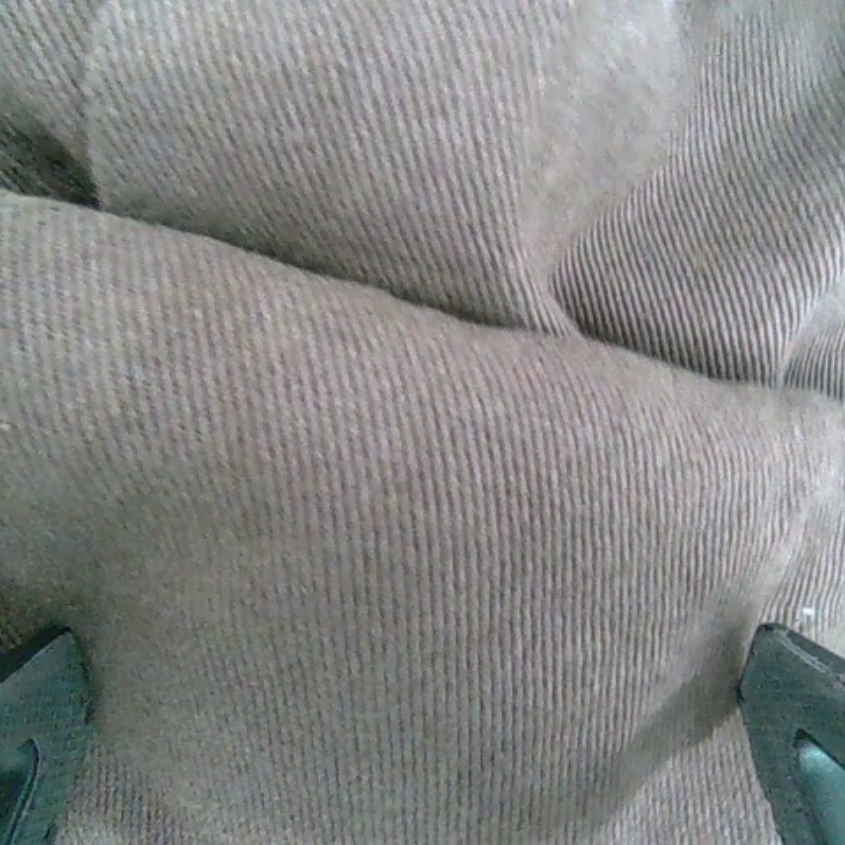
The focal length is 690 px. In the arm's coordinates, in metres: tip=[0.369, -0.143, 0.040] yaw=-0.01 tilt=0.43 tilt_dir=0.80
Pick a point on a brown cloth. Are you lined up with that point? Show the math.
Brown cloth: pixel (411, 368)
Going straight down, the gripper lands at: (414, 666)
Offset right in the picture ≈ -0.001 m
Offset up in the picture ≈ 0.042 m
Picture right, in the arm's axes = (cos(yaw), sin(yaw)) = (cos(-0.01), sin(-0.01)) = (1.000, -0.010)
Picture up, in the arm's axes = (-sin(yaw), cos(yaw)) = (0.010, 1.000)
Move = offset right · picture right + offset up · picture up = -0.001 · (1.000, -0.010) + 0.042 · (0.010, 1.000) = (-0.001, 0.042) m
Target = tip + move = (0.369, -0.143) + (-0.001, 0.042) = (0.368, -0.101) m
Length of the move = √((-0.001)² + 0.042²) = 0.042 m
Lined up (within 0.02 m)? 0.042 ≥ 0.02, so no
